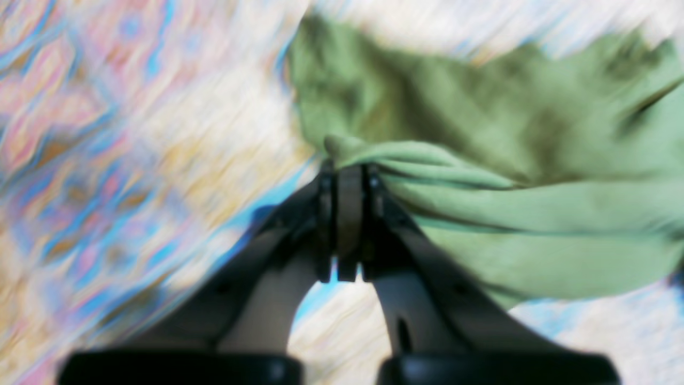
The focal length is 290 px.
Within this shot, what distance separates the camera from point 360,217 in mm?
100

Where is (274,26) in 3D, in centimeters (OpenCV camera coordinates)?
(-6.0, -13.9, 23.9)

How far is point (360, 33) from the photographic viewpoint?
0.26 metres

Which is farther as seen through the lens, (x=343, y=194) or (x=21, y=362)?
(x=21, y=362)

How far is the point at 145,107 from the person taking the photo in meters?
0.20

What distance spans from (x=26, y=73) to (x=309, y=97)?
189 millimetres

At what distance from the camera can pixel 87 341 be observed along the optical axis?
16.9 cm

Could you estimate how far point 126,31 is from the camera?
210mm

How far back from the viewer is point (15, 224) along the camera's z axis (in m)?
0.17

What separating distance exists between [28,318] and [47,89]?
0.480 feet

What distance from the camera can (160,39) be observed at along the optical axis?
0.21m

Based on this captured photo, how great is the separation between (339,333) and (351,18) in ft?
0.86

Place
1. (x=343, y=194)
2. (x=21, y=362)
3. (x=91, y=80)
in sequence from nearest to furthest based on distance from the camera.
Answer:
1. (x=343, y=194)
2. (x=21, y=362)
3. (x=91, y=80)

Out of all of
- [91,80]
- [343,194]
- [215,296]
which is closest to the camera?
[215,296]

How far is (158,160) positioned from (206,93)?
0.06 m

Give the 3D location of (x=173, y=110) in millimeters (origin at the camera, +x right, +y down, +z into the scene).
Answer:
(-125, -61, 208)

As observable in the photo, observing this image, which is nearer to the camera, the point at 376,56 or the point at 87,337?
the point at 87,337

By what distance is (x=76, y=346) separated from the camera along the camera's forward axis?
0.17 m

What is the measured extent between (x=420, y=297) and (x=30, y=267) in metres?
0.23

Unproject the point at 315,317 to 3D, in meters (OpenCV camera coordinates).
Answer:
(-0.023, 0.087, 0.206)

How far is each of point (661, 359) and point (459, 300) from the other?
15.41 inches

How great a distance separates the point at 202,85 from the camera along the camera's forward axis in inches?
8.51

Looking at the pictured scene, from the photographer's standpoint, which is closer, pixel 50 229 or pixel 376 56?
pixel 50 229
